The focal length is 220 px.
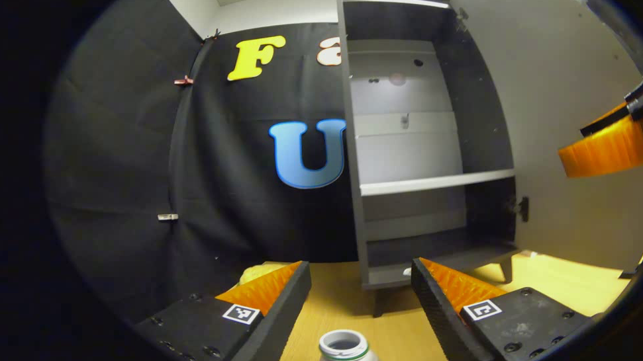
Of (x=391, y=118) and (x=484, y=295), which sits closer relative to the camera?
(x=484, y=295)

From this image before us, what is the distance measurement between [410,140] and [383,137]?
0.290ft

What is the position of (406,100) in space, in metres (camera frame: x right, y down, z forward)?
(0.277, -0.299, 0.611)

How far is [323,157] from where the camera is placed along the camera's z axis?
0.834m

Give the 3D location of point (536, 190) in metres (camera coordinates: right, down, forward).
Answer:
(0.406, 0.037, 0.250)

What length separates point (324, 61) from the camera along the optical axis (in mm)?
863

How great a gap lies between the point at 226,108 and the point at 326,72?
0.502 m

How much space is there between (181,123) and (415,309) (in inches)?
48.15

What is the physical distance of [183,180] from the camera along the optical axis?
0.856 metres

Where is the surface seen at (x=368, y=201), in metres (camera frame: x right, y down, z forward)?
(0.137, 0.071, 0.609)

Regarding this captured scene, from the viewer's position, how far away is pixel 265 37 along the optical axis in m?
0.878

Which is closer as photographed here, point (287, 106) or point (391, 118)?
point (391, 118)

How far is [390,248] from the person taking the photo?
52.0cm

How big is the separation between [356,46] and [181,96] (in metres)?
0.903

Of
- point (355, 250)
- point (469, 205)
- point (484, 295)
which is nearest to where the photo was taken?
point (484, 295)

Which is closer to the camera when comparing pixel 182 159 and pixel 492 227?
pixel 492 227

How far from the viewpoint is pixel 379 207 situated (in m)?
0.604

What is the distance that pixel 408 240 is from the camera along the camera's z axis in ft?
1.804

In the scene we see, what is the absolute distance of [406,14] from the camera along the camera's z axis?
0.424 m

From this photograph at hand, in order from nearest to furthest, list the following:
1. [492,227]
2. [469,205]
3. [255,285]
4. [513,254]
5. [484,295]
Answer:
[484,295], [255,285], [513,254], [492,227], [469,205]

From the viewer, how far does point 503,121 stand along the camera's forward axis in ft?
1.082

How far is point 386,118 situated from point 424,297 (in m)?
0.619

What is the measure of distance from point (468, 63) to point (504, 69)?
176 mm
